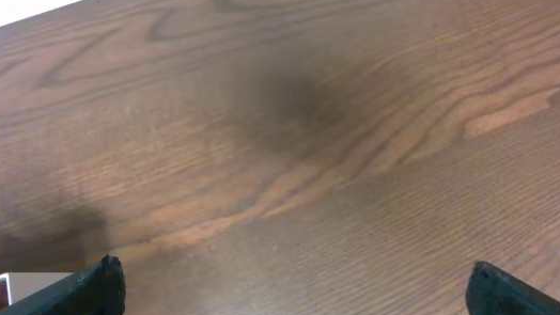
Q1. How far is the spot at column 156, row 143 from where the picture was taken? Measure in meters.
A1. Roughly 0.377 m from the viewpoint.

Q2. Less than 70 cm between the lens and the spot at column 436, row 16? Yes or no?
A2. yes

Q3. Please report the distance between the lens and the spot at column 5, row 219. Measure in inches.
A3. About 14.3 in.

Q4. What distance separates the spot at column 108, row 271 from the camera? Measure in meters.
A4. It's roughly 0.090 m from the lens.

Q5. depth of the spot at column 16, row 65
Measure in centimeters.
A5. 42.7 cm, roughly.

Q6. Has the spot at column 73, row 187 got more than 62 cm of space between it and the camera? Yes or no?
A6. no

